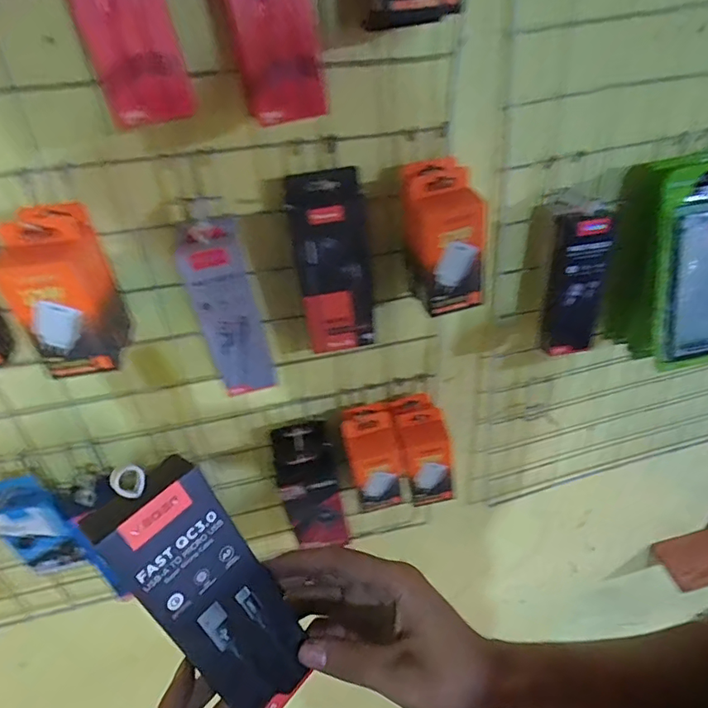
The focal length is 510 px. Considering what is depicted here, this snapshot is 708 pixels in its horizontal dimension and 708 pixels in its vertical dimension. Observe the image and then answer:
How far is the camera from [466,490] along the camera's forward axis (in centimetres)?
77.5

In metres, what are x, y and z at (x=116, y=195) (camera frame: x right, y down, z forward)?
(-0.203, -0.135, 0.438)

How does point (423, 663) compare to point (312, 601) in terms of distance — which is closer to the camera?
point (423, 663)

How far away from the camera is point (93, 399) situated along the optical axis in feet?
1.770

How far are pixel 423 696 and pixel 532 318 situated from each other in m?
0.448

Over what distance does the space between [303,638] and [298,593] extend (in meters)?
0.038

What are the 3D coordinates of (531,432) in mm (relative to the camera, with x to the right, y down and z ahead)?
(256, 114, 740)

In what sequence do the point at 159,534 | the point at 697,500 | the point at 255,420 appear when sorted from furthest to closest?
the point at 697,500 → the point at 255,420 → the point at 159,534

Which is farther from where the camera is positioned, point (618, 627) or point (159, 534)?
point (618, 627)

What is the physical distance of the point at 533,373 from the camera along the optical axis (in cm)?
67.7

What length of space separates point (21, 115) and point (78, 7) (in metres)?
0.116

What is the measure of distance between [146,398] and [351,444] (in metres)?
0.232

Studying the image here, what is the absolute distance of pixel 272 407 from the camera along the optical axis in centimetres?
60.7

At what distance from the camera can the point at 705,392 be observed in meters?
0.785

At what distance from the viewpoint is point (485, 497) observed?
2.596ft

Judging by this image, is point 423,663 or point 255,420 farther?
point 255,420

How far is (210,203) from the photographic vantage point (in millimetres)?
448

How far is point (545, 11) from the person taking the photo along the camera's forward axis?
0.444 meters

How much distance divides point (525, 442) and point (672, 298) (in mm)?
290

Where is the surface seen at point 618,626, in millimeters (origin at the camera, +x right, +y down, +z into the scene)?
(640, 660, 1241)

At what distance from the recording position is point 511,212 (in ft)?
1.822

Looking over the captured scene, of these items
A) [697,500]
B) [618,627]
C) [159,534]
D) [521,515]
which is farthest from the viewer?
[618,627]

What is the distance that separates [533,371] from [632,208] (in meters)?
0.239
